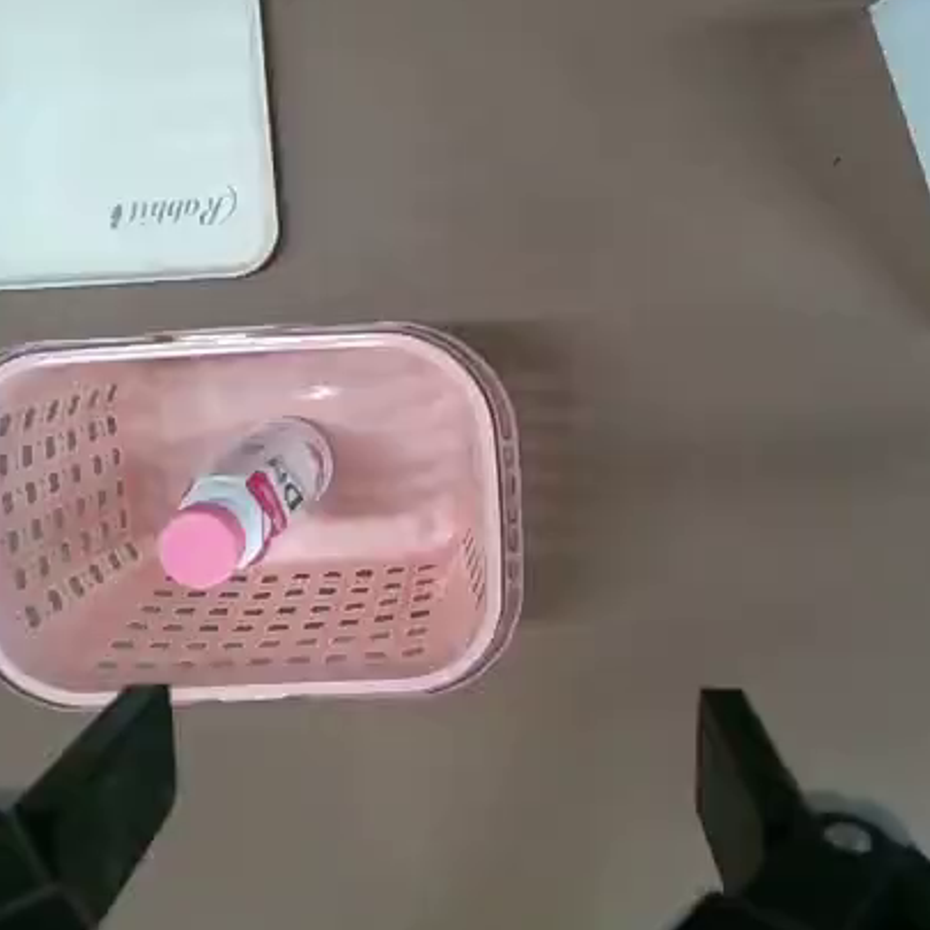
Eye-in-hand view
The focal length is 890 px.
Q1. With only a small cloth at hand, which would be easier to cover completely, the pink basket at (74,444) or the pink cap at (200,543)?
A1. The pink cap.

Q2. If you kept only the pixel columns with index below width / 2, would the pink cap at (200,543) still be visible?
A2. Yes.

Q3. On a crowded shelf, which would be easier to squeeze into a gap, the pink basket at (74,444) or the pink cap at (200,543)?
A3. The pink cap.

